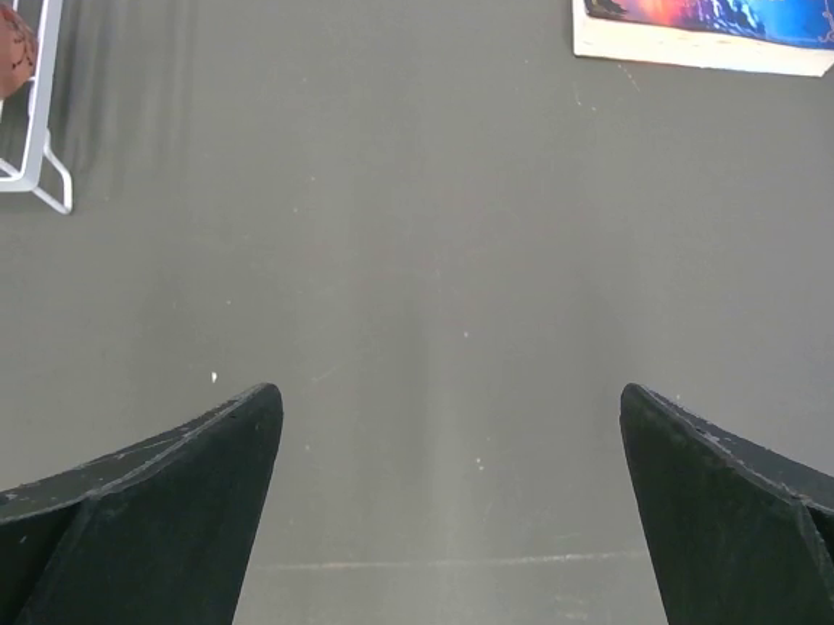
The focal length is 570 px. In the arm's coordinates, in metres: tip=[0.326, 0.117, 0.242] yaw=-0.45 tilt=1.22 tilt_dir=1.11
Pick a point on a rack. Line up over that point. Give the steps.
Rack: at (29, 155)
Going straight down, the gripper lands at: (441, 473)
Error right in the picture ~ -0.263 m
Error up in the picture ~ 0.186 m
Picture right, in the arm's axes = (cos(yaw), sin(yaw)) = (cos(-0.45), sin(-0.45)) = (0.900, -0.435)
Picture up, in the arm's axes = (-sin(yaw), cos(yaw)) = (0.435, 0.900)
Move = error right * picture right + error up * picture up = -0.263 * (0.900, -0.435) + 0.186 * (0.435, 0.900) = (-0.156, 0.282) m
New position = tip + move = (0.326, 0.117) + (-0.156, 0.282) = (0.170, 0.399) m
Distance to move = sqrt((-0.156)**2 + 0.282**2) = 0.322 m
Lined up to begin with (within 0.02 m)? 0.322 >= 0.02, so no
